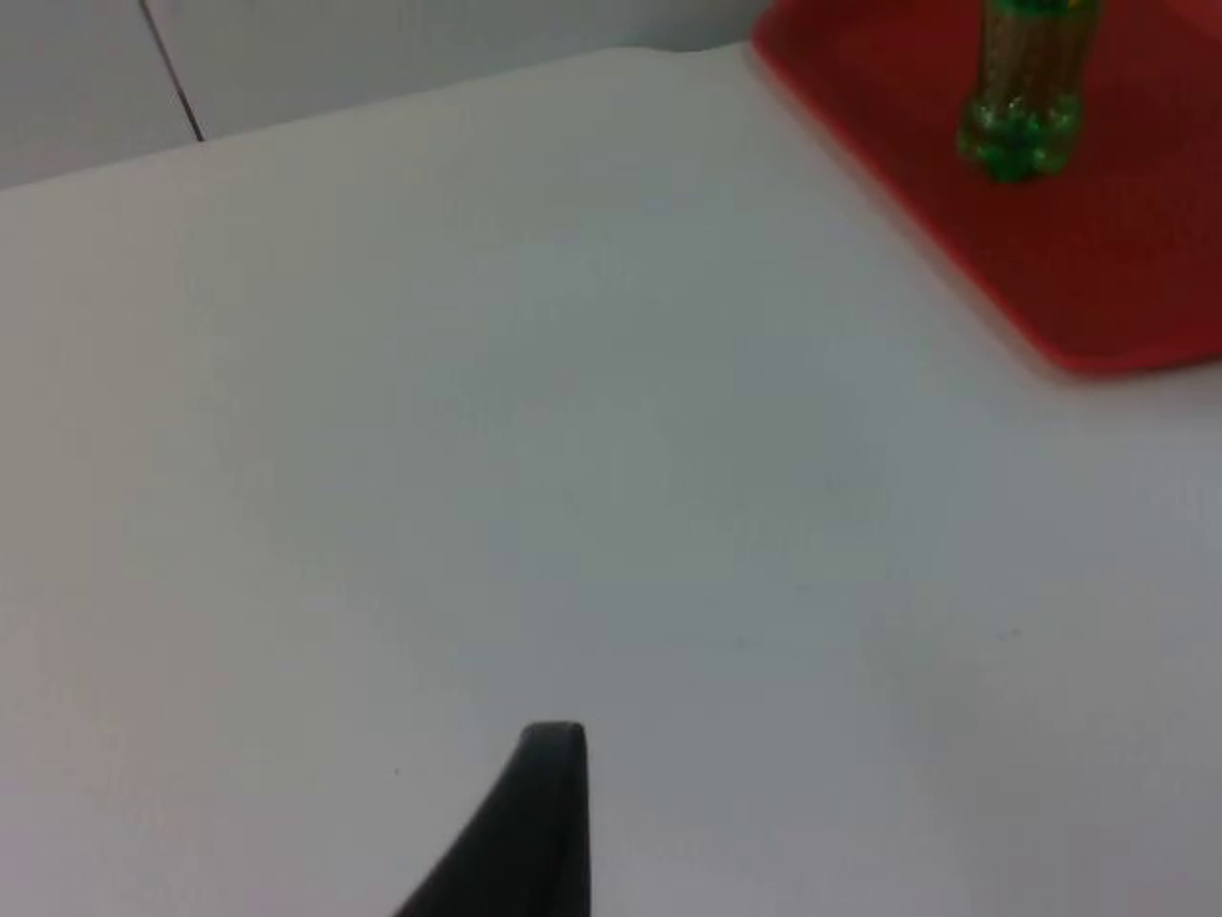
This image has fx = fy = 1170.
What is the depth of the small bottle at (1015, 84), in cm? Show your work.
Actual span ≈ 5.4 cm
Edge pixels: (977, 78), (1082, 97)
Span in pixels = sqrt((1082 - 977)^2 + (97 - 78)^2) = 107 px
Distance from the camera = focal length * actual span / span in pixels = 1170 * 5.4 / 107 = 59.0 cm
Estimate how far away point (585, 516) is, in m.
0.51
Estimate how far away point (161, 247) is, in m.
0.66
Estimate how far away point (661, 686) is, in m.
0.45
